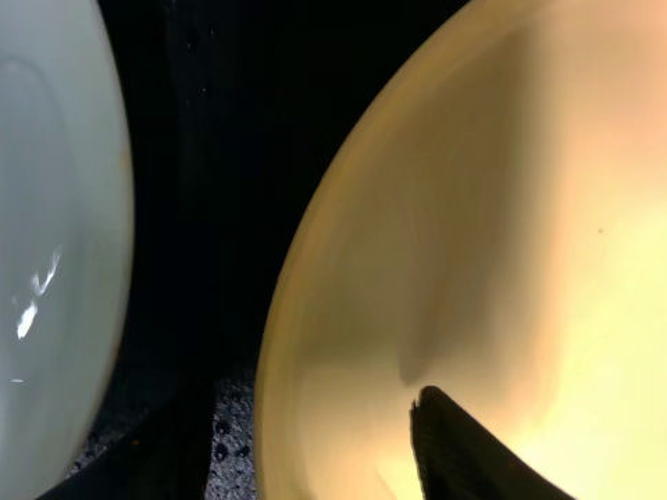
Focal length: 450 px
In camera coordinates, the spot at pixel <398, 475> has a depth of 4 in.
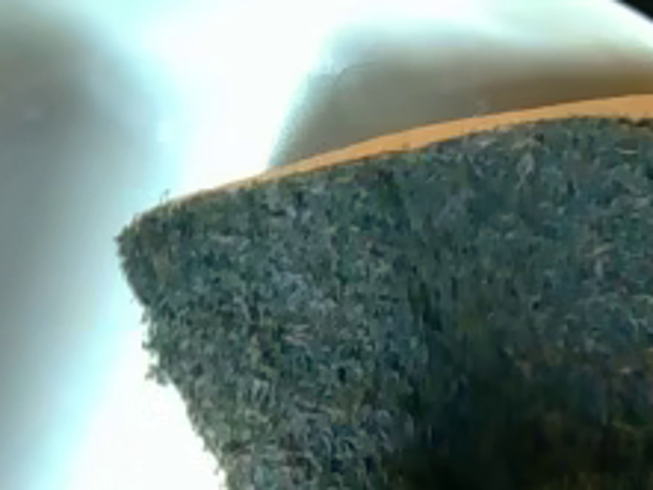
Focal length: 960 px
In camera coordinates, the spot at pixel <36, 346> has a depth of 5 in.
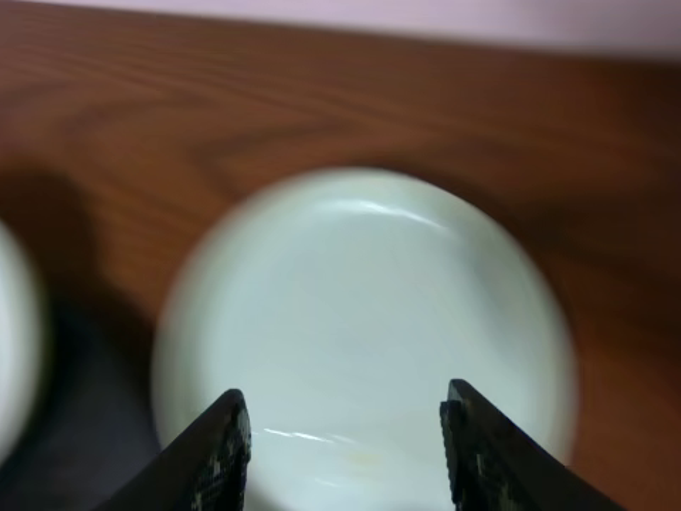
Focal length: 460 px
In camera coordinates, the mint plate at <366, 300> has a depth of 9 in.
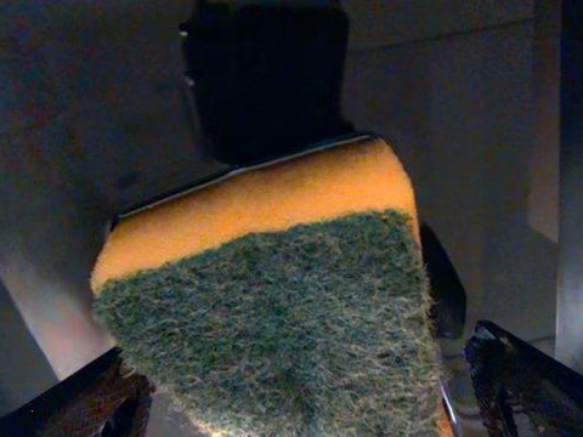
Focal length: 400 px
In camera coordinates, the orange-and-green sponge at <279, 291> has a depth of 3 in.
